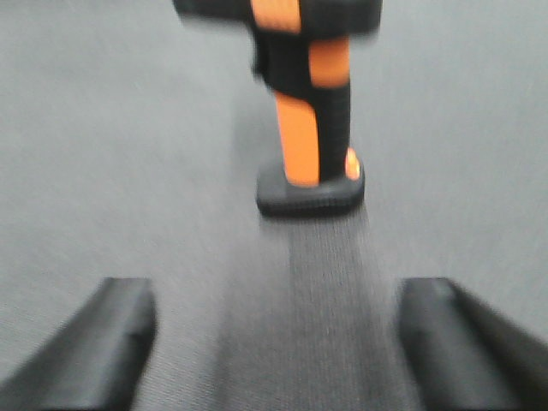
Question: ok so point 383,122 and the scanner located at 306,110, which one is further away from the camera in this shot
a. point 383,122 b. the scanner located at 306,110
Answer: a

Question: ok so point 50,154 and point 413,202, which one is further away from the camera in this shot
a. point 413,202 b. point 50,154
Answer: b

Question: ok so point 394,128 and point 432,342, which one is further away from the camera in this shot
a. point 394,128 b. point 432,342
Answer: a

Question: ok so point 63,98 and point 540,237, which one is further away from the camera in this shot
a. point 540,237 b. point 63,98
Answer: b

